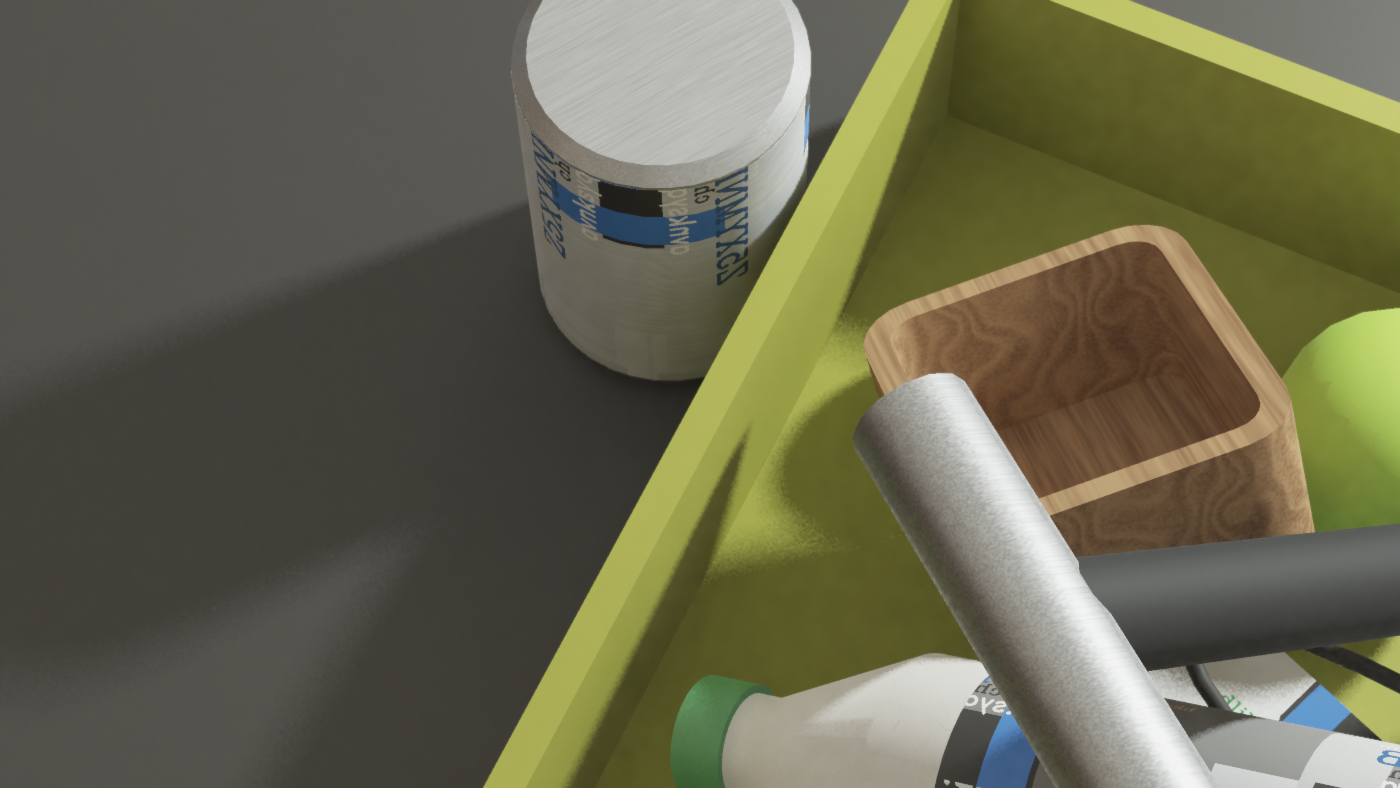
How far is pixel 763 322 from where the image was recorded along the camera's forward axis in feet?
2.26

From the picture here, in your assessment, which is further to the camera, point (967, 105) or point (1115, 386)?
point (967, 105)

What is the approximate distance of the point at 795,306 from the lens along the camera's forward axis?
27.74 inches

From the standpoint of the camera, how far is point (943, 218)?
0.78m

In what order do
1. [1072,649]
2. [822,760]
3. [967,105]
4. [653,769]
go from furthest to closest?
1. [967,105]
2. [653,769]
3. [822,760]
4. [1072,649]

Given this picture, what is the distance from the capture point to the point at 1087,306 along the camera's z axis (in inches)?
27.62

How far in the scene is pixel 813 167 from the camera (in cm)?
79.5

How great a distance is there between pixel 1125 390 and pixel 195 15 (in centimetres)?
30.1

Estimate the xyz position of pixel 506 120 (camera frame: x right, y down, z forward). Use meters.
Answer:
(-0.056, -0.079, 0.804)

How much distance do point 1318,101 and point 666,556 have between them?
20.6cm

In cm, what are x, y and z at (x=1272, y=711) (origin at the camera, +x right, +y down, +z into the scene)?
(14.3, 7.9, 69.7)

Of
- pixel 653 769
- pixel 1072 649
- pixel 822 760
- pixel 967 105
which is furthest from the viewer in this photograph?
pixel 967 105

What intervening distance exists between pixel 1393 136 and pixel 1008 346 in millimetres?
113

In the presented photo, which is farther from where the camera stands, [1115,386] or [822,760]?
[1115,386]

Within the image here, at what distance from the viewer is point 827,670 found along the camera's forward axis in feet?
2.37

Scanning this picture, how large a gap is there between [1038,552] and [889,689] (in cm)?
8.8

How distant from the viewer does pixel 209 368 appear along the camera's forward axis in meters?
0.77

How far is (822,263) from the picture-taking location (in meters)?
0.71

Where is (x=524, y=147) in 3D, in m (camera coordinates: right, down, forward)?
(-0.044, -0.062, 0.698)

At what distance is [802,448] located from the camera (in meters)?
0.75

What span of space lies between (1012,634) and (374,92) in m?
0.34

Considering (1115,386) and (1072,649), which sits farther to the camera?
(1115,386)

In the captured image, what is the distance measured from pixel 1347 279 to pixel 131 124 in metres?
0.35
